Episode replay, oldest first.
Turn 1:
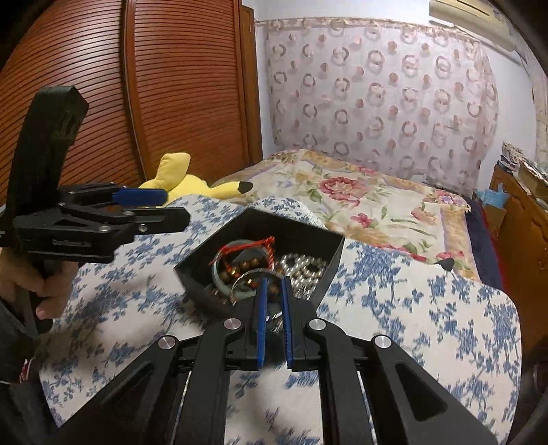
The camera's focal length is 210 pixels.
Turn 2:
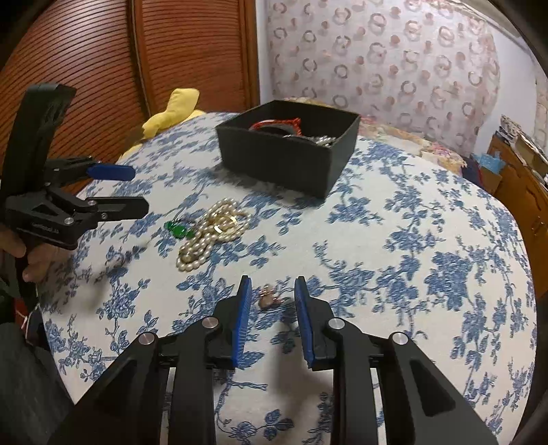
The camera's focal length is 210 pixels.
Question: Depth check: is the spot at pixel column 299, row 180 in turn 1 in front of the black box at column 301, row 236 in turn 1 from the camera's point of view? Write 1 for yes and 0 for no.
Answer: 0

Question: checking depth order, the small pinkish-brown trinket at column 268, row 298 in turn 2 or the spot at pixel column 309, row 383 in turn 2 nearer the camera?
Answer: That would be the spot at pixel column 309, row 383 in turn 2.

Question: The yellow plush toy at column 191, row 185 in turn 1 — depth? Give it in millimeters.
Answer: It's roughly 680 mm from the lens.

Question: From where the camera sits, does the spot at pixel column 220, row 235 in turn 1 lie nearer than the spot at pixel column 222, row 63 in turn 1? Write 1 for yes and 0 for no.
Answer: 1

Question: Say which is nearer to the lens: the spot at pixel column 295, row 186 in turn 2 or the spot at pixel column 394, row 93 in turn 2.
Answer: The spot at pixel column 295, row 186 in turn 2 is nearer.

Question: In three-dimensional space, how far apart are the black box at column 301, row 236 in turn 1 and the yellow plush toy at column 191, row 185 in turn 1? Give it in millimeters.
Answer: approx 560 mm

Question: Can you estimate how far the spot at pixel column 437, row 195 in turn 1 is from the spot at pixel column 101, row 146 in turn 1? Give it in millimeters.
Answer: About 1678 mm, straight-line.

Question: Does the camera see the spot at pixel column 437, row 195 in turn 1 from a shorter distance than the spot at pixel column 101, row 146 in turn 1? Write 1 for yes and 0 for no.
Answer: 0

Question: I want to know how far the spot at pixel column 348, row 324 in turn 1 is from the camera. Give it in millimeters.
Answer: Roughly 190 mm from the viewpoint.

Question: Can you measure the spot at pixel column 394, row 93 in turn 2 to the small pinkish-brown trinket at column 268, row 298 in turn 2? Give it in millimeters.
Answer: About 2108 mm, straight-line.

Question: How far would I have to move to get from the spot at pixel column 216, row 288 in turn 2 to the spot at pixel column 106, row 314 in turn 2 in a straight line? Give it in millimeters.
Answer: About 102 mm apart.

